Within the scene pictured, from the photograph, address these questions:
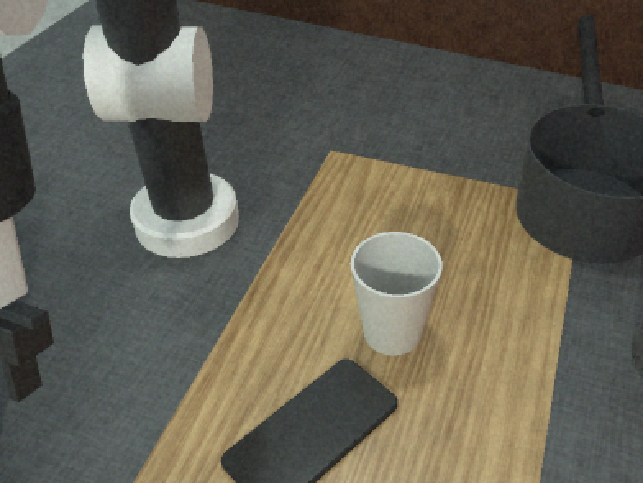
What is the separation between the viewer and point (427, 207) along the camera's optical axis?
80.3 centimetres

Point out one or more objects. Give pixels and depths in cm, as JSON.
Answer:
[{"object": "cup", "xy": [394, 275], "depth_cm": 66.1}, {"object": "phone", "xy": [309, 436], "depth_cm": 58.6}, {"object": "pot", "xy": [599, 165], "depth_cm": 82.6}]

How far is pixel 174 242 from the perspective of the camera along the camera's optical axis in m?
0.742

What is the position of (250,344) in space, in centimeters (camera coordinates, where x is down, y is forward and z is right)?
(9.8, 67.1, -6.7)

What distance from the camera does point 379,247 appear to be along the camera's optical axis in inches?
25.14

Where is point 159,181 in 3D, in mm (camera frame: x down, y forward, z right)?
(-60, 718, -160)

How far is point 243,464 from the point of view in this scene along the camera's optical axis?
0.571m

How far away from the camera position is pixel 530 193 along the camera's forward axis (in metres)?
0.735

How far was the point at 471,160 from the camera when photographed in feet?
2.853

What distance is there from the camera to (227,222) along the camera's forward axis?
2.497ft

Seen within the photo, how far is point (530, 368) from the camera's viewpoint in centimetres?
63.3
